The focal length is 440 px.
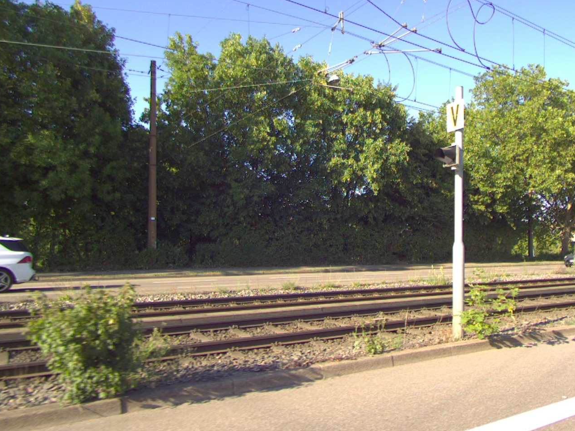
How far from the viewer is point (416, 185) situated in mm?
34875

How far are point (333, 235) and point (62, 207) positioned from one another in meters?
17.7

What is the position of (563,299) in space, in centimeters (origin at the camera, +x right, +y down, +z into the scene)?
(656, 194, 1042)

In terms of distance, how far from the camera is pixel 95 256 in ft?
79.6

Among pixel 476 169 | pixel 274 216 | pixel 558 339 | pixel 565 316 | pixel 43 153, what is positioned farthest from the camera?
pixel 476 169

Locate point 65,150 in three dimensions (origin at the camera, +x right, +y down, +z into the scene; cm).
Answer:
(-1042, -289, 2119)

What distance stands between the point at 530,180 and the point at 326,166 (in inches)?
795

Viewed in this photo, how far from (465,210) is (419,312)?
111 ft

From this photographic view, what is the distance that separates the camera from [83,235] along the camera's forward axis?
24889mm

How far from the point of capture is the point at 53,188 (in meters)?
20.8

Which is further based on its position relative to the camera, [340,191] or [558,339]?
[340,191]

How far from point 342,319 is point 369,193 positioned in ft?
88.5

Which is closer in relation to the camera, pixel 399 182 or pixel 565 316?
pixel 565 316

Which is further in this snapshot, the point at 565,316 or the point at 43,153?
the point at 43,153

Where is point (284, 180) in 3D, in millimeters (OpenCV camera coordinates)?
(-237, -2356, 31952)

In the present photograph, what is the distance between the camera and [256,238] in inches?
1147

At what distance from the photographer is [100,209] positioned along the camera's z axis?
24.7 metres

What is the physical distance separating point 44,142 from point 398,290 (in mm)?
17625

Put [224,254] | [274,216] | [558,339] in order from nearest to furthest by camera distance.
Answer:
[558,339] < [224,254] < [274,216]

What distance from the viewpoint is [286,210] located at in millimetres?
31138

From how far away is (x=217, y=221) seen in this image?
28.5m

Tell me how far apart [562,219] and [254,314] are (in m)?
54.8

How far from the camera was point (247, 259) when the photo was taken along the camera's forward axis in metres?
28.6
